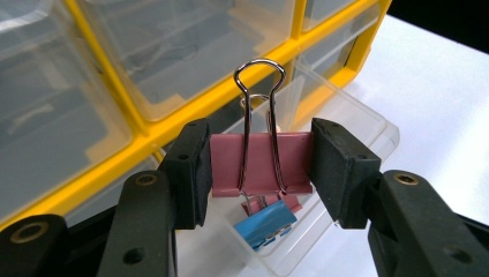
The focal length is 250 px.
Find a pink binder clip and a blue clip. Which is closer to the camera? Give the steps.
Pink binder clip: at (262, 162), depth ≈ 9.4 cm
Blue clip: at (265, 224), depth ≈ 17.4 cm
Depths: 9.4 < 17.4
Answer: pink binder clip
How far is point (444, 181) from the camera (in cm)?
24.6
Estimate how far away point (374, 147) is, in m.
0.149
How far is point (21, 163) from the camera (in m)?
0.097
